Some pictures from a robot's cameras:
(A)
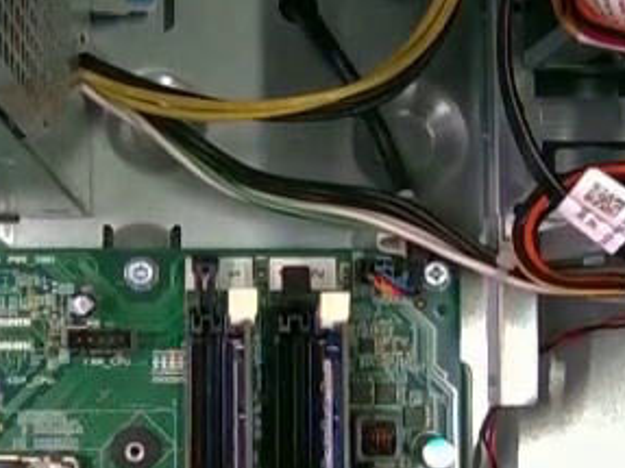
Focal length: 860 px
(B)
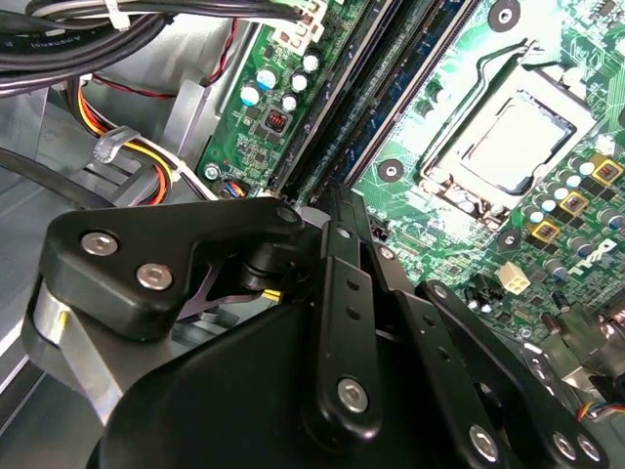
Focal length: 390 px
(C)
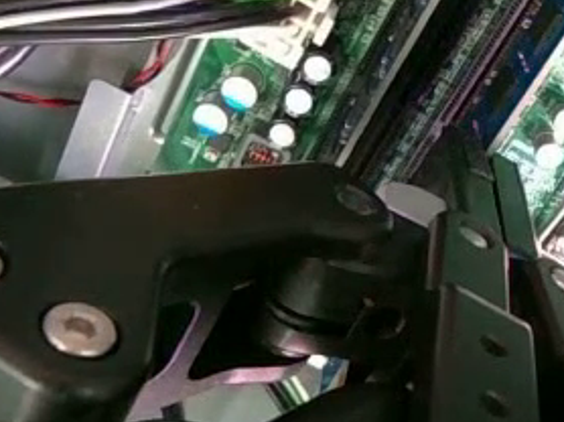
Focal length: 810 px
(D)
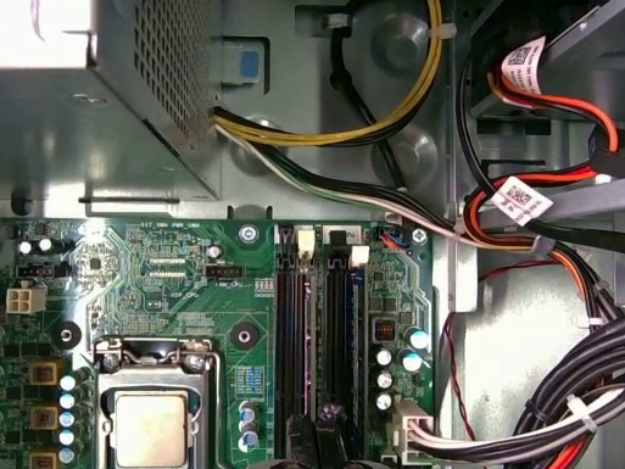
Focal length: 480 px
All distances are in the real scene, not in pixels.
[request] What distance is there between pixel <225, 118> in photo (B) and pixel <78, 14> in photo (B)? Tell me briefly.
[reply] Somewhere around 77 mm.
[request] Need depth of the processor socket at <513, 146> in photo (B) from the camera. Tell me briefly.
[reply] Roughly 170 mm from the viewpoint.
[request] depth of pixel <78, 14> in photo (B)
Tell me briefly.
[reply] It's roughly 101 mm from the lens.
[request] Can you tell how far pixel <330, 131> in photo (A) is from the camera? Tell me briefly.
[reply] Approximately 230 mm.
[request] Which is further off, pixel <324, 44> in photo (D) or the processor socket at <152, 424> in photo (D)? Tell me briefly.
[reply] That's pixel <324, 44> in photo (D).
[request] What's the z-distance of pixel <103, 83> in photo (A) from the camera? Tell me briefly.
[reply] Pixel <103, 83> in photo (A) sits about 198 mm away.
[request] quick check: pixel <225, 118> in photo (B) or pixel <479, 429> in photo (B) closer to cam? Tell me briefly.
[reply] Pretty sure it's pixel <479, 429> in photo (B).
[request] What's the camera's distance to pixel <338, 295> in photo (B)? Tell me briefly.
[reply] Looks like 87 mm.
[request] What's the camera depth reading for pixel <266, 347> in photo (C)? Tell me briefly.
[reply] Roughly 114 mm.
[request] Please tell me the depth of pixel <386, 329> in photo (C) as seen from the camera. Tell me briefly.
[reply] Close to 109 mm.
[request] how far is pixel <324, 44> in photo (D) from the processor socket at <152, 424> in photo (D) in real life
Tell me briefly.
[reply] 182 mm
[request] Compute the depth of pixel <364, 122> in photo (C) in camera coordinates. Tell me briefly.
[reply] The camera is 167 mm from pixel <364, 122> in photo (C).
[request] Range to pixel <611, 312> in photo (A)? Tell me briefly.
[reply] About 240 mm.
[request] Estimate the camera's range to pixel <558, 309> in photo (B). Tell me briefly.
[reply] 225 mm.
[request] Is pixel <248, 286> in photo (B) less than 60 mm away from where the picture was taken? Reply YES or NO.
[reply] NO
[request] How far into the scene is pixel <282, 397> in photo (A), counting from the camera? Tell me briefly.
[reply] About 203 mm from the camera.
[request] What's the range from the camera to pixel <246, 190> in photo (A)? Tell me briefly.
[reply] Pixel <246, 190> in photo (A) sits about 212 mm away.
